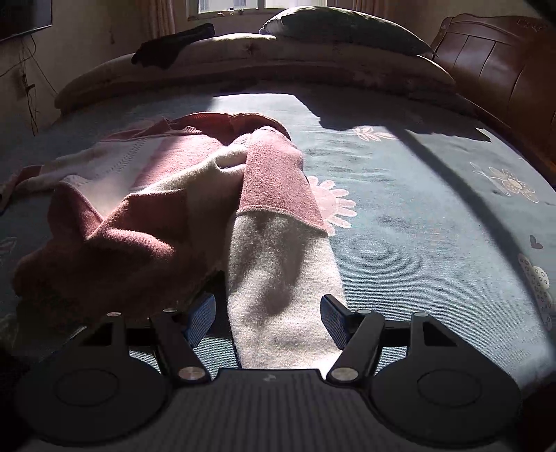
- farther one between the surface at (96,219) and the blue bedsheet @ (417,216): The blue bedsheet @ (417,216)
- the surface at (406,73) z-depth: 81.5 cm
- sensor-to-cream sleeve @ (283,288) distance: 21.9 cm
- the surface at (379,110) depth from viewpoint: 64.6 cm
